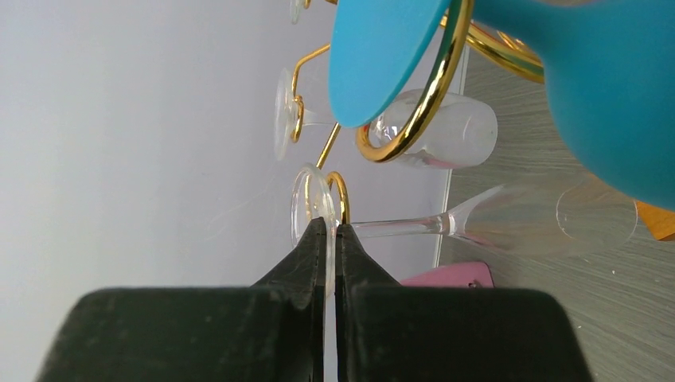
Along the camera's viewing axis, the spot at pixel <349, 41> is 0.093 m out.
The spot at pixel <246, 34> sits 0.560 m from the camera.
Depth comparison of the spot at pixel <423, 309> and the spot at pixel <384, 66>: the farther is the spot at pixel <384, 66>.
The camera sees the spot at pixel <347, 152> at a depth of 0.634 m.
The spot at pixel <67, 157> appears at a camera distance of 0.504 m.
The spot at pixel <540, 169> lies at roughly 0.432 m from the camera.
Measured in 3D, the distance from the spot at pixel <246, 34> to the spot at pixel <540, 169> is 0.484 m.
